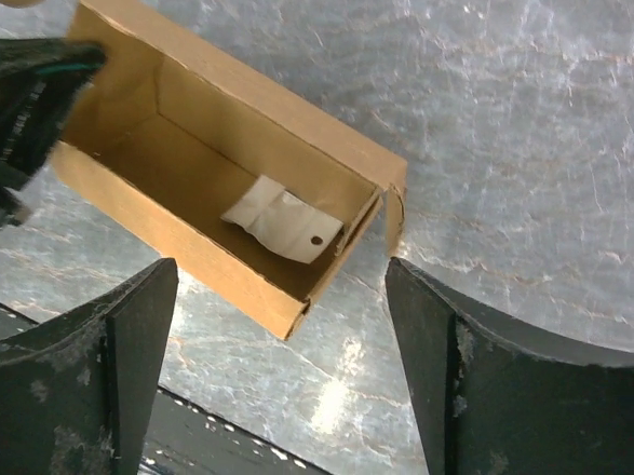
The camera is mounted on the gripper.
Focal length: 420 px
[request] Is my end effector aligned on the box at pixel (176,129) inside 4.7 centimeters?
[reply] No
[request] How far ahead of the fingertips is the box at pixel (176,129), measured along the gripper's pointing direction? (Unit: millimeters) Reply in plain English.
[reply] Ignoring sideways offset, the box at pixel (176,129) is ahead of the fingertips along the gripper's axis by 163 millimeters.
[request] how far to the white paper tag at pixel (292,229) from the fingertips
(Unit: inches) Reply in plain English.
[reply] Measured from the fingertips, the white paper tag at pixel (292,229) is 5.0 inches away.
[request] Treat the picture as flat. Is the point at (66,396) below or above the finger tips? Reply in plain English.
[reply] The point at (66,396) appears below the finger tips in the picture.
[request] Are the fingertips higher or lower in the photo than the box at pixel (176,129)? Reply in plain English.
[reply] The fingertips are lower in the photo.
